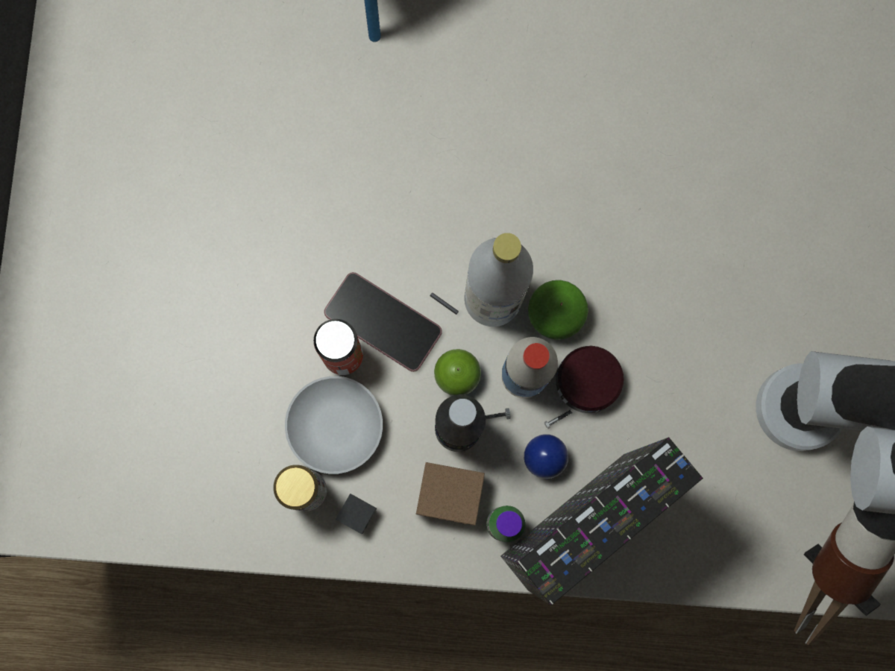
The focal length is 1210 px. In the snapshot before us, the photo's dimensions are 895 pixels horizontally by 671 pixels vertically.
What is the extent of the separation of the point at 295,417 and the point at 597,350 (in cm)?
39.7

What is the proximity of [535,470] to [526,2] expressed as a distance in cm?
64.6

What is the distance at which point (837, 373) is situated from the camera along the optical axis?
1356mm

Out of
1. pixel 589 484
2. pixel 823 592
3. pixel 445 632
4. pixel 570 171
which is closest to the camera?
pixel 823 592

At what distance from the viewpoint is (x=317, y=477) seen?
1454 mm

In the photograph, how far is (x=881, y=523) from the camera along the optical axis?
1241 millimetres

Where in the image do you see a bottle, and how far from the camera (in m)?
(459, 423), 1.346 m

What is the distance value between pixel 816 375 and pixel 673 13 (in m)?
0.583

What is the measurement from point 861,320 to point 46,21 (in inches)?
46.13

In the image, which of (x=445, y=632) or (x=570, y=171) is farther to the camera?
(x=445, y=632)

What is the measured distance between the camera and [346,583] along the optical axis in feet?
7.500

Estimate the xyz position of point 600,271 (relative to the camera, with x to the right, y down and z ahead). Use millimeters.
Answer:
(204, -86, 1611)

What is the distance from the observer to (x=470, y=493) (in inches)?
59.28

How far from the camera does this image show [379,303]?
1592mm

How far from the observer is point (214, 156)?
162.8 cm

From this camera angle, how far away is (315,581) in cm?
228.6

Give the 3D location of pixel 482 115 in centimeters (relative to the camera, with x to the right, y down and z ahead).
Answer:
(4.7, -29.9, 164.3)

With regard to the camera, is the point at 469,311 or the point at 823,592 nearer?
the point at 823,592
